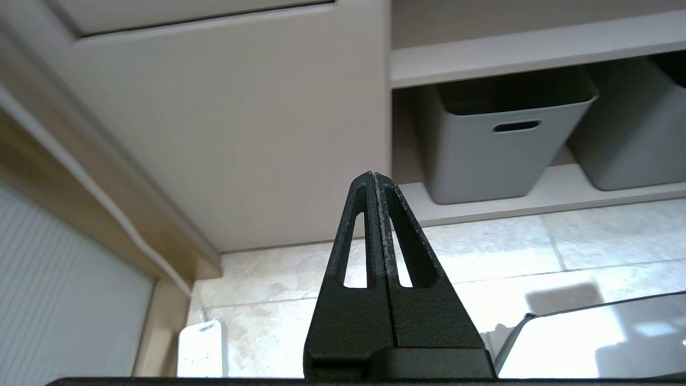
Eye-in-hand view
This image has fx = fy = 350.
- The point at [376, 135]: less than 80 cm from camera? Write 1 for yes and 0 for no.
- 1
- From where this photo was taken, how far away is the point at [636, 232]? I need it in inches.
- It's 31.1 in away.
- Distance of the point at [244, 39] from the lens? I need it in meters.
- I'd say 0.414 m.
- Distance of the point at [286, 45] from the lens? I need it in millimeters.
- The depth is 424 mm.
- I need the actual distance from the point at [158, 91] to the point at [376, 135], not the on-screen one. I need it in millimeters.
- Approximately 321 mm.
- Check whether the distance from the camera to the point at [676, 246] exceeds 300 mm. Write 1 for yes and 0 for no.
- 1
